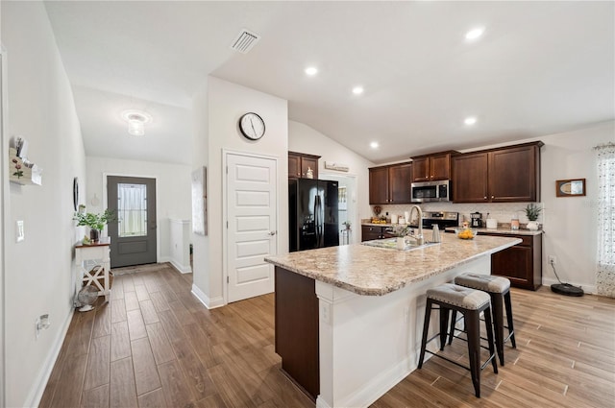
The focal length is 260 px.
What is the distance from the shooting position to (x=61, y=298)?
8.61ft

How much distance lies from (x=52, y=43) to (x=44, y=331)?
260 centimetres

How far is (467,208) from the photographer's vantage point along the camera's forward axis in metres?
5.03

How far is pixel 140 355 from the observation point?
2.24 metres

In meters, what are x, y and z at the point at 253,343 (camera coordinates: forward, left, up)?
(2.44, 0.51, -1.32)

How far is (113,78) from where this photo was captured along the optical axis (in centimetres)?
337

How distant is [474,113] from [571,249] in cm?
256

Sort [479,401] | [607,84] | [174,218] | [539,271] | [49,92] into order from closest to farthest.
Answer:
[479,401]
[49,92]
[607,84]
[539,271]
[174,218]

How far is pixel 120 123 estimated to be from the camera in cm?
466

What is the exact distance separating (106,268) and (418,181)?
18.3 ft

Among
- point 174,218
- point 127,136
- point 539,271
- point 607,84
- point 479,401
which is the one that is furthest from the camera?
point 174,218

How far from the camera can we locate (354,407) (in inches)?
63.4

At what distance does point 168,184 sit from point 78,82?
3.05 m

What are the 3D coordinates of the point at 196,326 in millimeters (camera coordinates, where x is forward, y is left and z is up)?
(2771, 1194, -1324)

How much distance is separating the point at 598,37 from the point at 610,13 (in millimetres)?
277

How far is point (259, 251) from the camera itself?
3705 millimetres

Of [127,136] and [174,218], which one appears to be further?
[174,218]

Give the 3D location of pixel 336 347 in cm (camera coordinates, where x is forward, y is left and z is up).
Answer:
(152, -17, -84)

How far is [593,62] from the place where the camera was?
2.74m

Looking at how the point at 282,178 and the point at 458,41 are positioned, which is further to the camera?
the point at 282,178

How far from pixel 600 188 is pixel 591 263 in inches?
43.5

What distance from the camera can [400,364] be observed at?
1.94 metres

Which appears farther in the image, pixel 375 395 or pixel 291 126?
pixel 291 126
